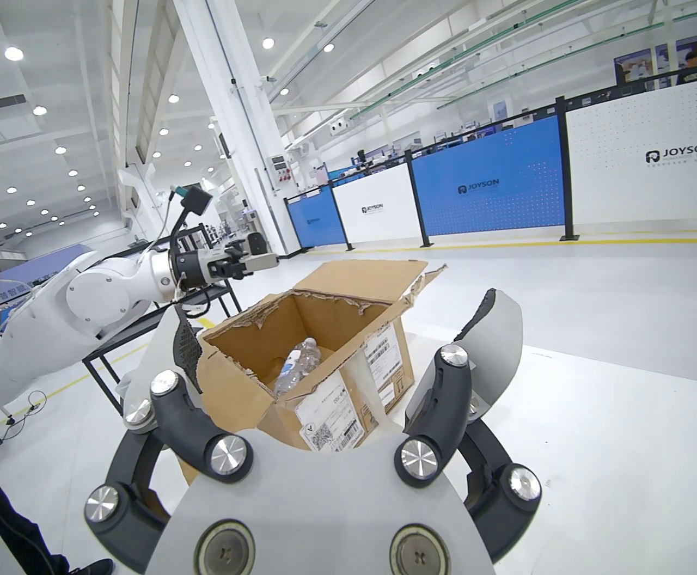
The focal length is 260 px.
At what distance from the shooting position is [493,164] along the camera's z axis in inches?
94.59

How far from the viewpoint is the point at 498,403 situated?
1.232 feet

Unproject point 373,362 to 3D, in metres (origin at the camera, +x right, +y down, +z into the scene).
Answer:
(0.061, 0.118, 0.381)

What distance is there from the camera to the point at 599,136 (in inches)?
69.59

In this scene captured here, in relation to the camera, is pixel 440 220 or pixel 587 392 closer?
pixel 587 392

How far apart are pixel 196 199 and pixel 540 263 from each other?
8.000ft

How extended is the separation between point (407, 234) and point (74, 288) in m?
3.434

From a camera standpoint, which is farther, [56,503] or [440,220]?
[440,220]

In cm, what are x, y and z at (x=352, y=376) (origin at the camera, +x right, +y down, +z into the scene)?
(2.8, 13.0, 35.7)

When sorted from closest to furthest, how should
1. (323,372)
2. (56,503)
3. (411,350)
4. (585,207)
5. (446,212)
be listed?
(323,372) < (411,350) < (56,503) < (585,207) < (446,212)

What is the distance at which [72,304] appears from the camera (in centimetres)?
33.3

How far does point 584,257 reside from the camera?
1.838 metres

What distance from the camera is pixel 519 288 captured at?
5.748ft

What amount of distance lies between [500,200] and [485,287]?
1.162 meters

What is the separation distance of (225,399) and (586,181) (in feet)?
9.576

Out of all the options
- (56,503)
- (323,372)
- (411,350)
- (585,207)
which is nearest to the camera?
(323,372)

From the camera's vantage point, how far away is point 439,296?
1.993 meters

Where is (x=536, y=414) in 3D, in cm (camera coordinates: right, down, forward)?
(28.5, 18.3, 33.9)

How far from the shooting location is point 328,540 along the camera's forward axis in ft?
0.201

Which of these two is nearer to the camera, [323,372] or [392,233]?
[323,372]

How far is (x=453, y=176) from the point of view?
2.716 metres

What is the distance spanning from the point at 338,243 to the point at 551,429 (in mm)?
4140

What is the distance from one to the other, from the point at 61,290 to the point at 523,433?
0.626 m
